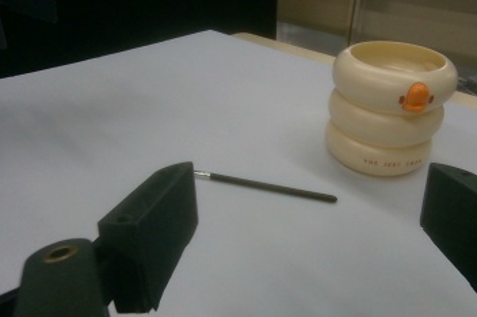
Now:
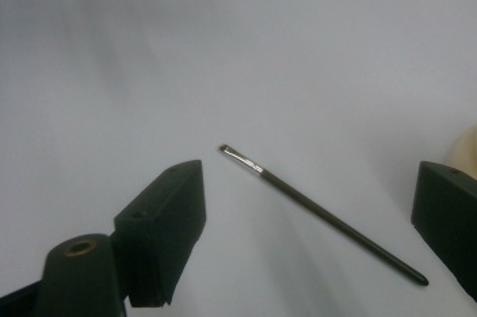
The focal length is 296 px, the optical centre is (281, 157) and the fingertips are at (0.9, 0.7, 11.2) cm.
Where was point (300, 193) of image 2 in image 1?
[241, 179]
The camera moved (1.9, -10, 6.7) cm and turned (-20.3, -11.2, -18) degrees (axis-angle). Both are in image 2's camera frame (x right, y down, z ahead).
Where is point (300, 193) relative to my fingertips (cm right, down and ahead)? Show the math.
Match in image 1: (241, 179)
Lens distortion: small
With the camera's turn undone = (241, 179) rotated by (20.3, 11.2, 18) degrees = (310, 69)
Disparity in y = 69 - 193 = -124 px
Pixels from centre = 69 - 157 = -88 px
Depth = (focal length * move down - pixels from centre * move ahead) / disparity = (296 * (-10) - (-88) * 6.7) / (-124) = (-2960 - (-589.6)) / (-124) = -2370.4 / (-124) = 19.1 cm
Right of the camera = (x - centre x) * depth / focal length = (300 - 281) * 19.1 / 296 = 1.2 cm
Down from the camera = (y - centre y) * depth / focal length = (193 - 157) * 19.1 / 296 = 2.3 cm
From the fingertips = (right, down, depth) - fingertips = (1.2, 2.3, 19.1) - (0.9, 0.7, 11.2) = (0.3, 1.6, 7.9) cm
Between the fingers? no
